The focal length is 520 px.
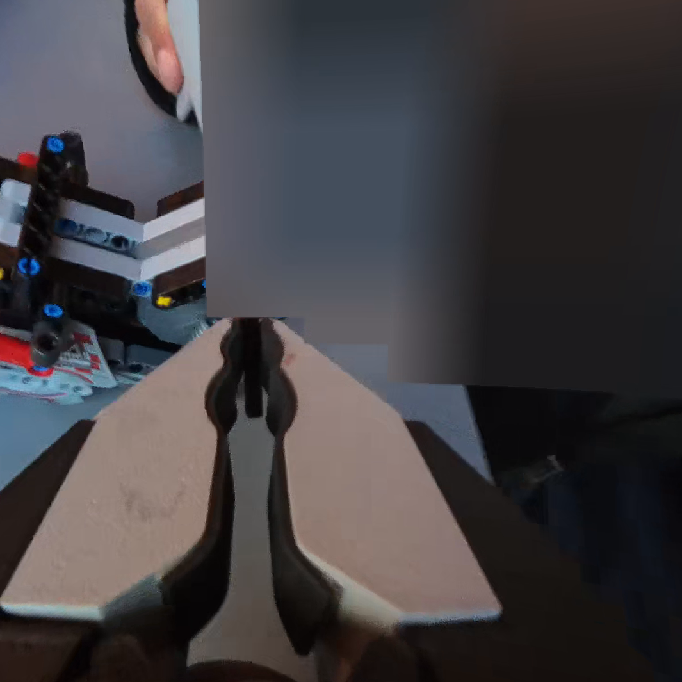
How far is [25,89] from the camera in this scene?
0.882 feet

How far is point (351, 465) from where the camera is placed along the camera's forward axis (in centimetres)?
8.5

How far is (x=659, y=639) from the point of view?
0.218 meters

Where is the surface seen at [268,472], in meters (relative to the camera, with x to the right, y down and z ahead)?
(-0.029, 0.053, 0.197)

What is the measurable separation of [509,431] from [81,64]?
0.317 meters

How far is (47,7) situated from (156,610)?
1.288 feet

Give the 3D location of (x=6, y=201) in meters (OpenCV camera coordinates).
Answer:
(-0.093, -0.038, 0.133)

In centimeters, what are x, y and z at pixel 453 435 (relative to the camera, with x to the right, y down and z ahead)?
(4.6, 4.3, 23.3)

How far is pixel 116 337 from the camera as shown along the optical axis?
16.0 centimetres

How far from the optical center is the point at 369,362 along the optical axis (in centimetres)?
24.2

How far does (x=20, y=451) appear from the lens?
16.5cm

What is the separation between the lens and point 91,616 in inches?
2.24

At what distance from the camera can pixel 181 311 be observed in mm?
153

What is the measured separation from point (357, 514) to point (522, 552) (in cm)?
2.3

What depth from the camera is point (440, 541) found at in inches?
2.94
